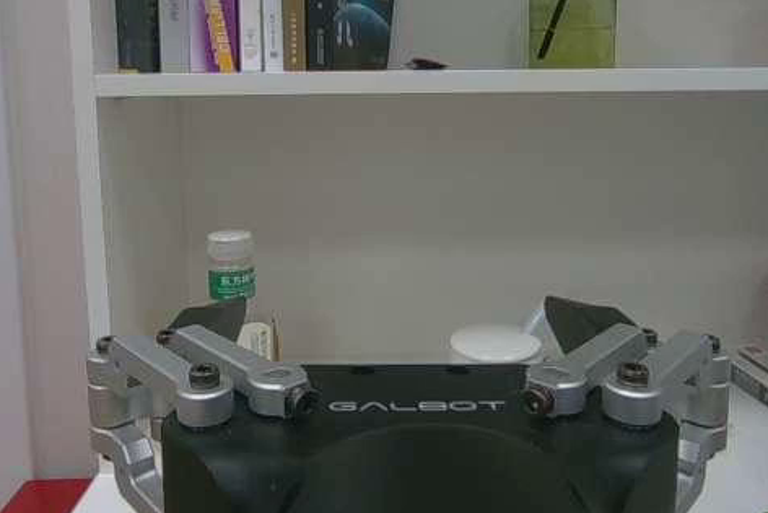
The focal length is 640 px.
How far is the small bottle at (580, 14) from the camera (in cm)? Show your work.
Physical size ≈ 8.9 cm
Opposite edges: (529, 14), (615, 14)
Size in pixels = 615 - 529 = 86 px
Distance = focal length × physical size / size in pixels = 640 × 8.9 / 86 = 66.2 cm
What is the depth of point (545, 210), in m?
0.775
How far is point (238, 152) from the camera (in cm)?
76.5
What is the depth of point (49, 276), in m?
0.791
